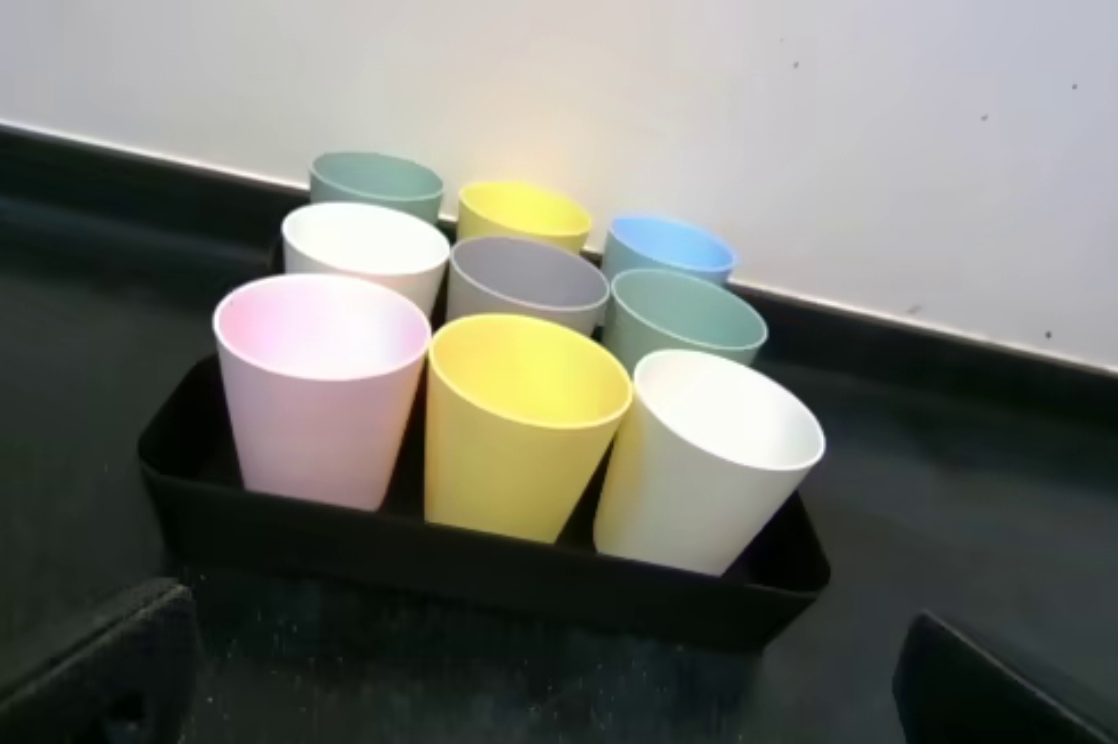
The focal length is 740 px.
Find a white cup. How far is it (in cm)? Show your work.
Pixel: (366, 240)
Edges: (285, 224), (442, 271)
Size in the image = √((442 - 285)² + (271 - 224)²) = 164 px
Real size ≈ 8.2 cm
Distance = focal length × real size / size in the image = 740 × 8.2 / 164 = 37.0 cm
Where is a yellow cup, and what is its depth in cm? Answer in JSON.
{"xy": [528, 384], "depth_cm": 33.8}
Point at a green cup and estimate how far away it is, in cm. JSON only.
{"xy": [674, 295], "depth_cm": 41.9}
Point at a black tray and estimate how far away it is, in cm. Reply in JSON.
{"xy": [274, 535], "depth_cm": 27.8}
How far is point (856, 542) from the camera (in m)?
0.387
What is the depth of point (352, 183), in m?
0.472
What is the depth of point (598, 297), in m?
0.386
